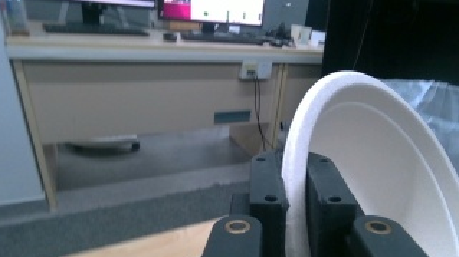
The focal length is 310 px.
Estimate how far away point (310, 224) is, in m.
0.086
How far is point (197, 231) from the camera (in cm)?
52.3
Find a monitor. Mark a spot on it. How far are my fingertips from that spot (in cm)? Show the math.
Where the fingertips would meet: at (284, 181), depth ≈ 11.4 cm
Monitor: at (212, 6), depth ≈ 172.1 cm
Ahead = object depth − fingertip depth = 172.1 − 11.4 = 160.7 cm
Right of the fingertips ≈ -26.4 cm
Down from the fingertips ≈ -86.5 cm
Straight-line distance = √(ahead² + right² + down²) = √(160.7² + (-26.4)² + (-86.5)²) = 184.4 cm
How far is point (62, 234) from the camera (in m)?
1.292
